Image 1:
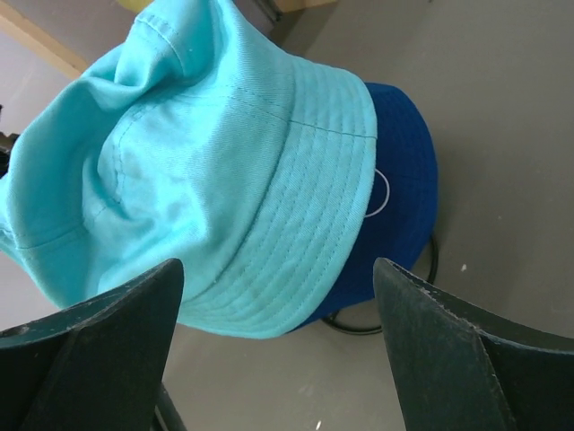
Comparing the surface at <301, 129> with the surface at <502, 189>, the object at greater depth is the surface at <502, 189>.
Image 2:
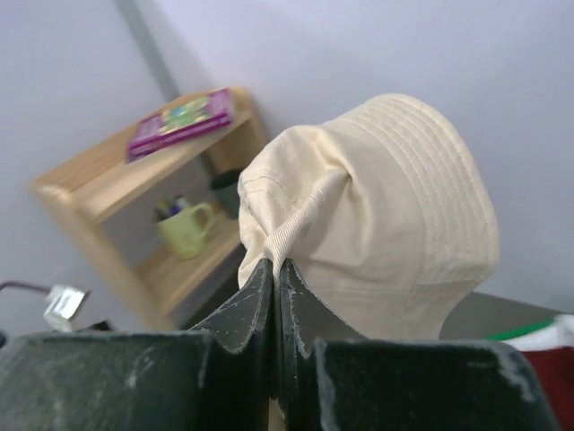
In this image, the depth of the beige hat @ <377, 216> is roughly 16.5 centimetres.
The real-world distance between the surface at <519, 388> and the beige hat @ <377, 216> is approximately 13.6 centimetres.
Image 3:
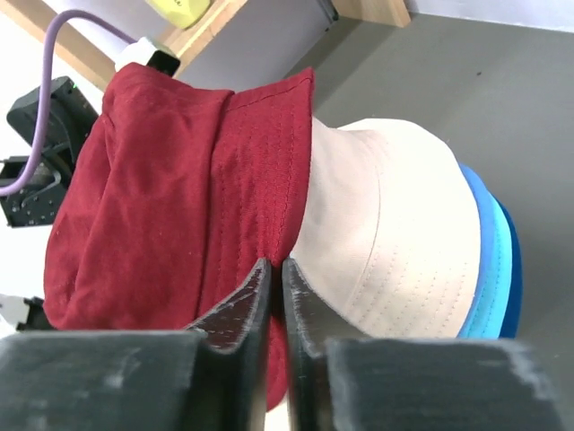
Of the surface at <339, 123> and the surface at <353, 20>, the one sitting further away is the surface at <353, 20>.
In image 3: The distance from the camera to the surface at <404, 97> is 48.4 centimetres.
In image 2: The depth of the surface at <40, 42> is 65.7 centimetres.
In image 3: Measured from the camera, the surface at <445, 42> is 48.9 centimetres away.
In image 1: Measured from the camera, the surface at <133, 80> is 17.8 centimetres away.
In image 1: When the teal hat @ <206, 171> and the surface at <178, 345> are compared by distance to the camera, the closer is the teal hat @ <206, 171>.
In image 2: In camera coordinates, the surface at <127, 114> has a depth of 80.3 centimetres.
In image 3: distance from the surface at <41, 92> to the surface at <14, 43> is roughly 38.6 centimetres
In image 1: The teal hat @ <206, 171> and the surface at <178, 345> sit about 38.5 centimetres from each other.
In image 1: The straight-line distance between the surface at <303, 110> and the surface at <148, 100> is 8.0 centimetres.
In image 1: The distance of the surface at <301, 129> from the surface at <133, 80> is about 9.0 centimetres.
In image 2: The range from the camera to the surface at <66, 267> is 75.2 centimetres.
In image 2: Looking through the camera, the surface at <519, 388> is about 3.2 centimetres away.
